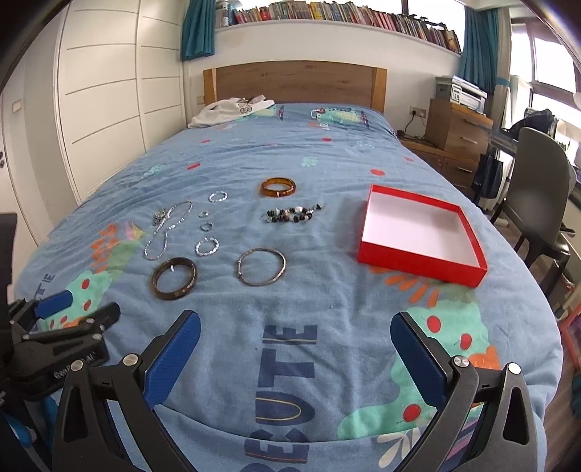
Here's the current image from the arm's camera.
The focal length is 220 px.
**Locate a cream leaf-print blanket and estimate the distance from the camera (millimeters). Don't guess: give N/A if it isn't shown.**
N/A

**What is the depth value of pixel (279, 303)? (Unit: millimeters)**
261 millimeters

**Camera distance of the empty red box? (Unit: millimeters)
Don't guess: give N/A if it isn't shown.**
365 millimeters

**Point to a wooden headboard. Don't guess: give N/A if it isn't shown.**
(294, 83)

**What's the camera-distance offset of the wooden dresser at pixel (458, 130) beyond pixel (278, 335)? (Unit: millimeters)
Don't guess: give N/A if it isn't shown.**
1006 millimeters

